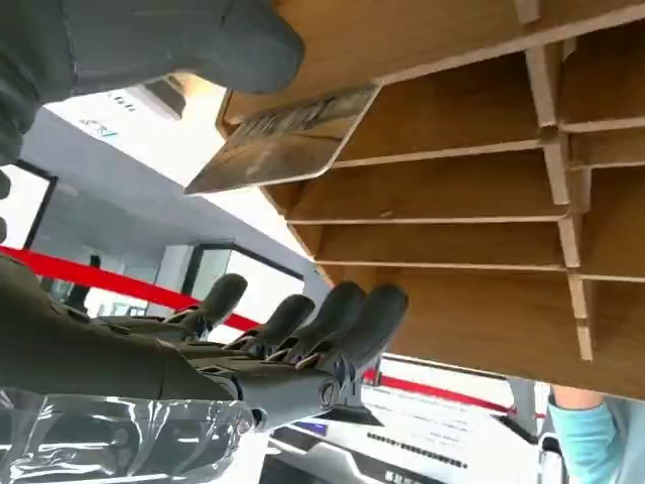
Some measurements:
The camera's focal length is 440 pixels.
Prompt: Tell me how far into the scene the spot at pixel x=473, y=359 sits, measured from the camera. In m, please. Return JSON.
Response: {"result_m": 0.20}

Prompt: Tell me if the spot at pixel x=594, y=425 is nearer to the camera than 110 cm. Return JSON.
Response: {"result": true}

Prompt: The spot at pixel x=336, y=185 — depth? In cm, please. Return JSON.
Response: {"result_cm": 19}

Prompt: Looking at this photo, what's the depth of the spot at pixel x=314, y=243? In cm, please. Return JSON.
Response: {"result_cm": 20}

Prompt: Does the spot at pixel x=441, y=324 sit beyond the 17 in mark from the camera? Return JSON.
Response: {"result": false}

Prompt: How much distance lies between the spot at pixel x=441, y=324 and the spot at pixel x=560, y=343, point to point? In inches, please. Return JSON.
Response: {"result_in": 2}

